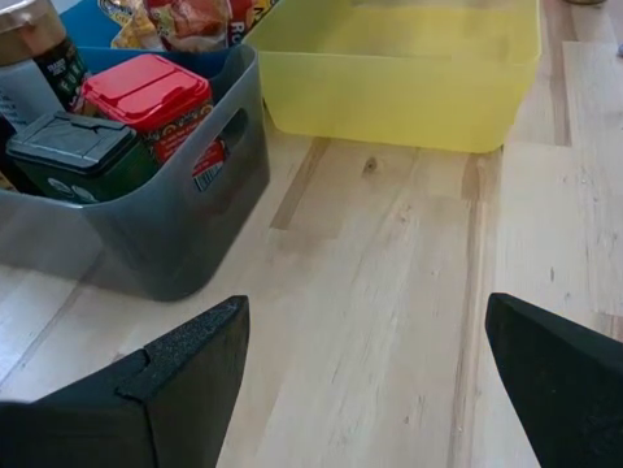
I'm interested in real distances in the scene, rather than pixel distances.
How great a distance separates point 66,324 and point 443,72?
0.249 metres

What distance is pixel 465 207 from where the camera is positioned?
0.807ft

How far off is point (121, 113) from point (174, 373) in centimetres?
17.0

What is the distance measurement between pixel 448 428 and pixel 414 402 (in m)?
0.017

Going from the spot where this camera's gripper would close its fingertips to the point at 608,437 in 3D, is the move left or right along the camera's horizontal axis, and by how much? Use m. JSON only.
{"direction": "right", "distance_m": 0.032}

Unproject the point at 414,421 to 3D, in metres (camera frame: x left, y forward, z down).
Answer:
(-0.043, 0.172, 0.078)

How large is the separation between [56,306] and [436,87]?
24.9 cm

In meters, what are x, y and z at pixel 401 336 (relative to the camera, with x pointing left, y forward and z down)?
(-0.043, 0.198, 0.048)

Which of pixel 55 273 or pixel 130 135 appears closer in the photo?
pixel 130 135

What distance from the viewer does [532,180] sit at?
0.255m

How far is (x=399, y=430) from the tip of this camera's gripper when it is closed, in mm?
89

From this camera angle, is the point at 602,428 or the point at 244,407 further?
the point at 244,407

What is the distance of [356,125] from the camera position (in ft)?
0.946

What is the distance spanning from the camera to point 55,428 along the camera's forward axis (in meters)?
0.044

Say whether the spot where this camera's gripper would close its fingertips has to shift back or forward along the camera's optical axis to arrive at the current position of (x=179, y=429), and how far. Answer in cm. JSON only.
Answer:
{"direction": "back", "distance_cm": 3.9}

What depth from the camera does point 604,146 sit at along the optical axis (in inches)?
10.48

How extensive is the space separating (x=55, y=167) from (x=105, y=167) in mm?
22

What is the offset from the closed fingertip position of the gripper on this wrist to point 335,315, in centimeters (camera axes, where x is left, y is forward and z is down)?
(0.3, 10.2, 2.0)

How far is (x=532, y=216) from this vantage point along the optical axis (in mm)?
235

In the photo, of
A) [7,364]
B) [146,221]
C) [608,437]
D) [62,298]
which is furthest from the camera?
[62,298]

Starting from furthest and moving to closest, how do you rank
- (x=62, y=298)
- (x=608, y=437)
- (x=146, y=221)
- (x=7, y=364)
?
(x=62, y=298) → (x=7, y=364) → (x=146, y=221) → (x=608, y=437)

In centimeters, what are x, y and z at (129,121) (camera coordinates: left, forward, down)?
(8.4, 19.8, -5.2)

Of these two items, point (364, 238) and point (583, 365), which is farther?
point (364, 238)

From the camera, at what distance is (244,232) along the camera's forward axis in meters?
0.256

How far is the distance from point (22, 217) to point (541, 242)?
25.7 centimetres

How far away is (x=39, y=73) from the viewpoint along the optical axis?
0.243 metres

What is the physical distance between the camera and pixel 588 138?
0.274m
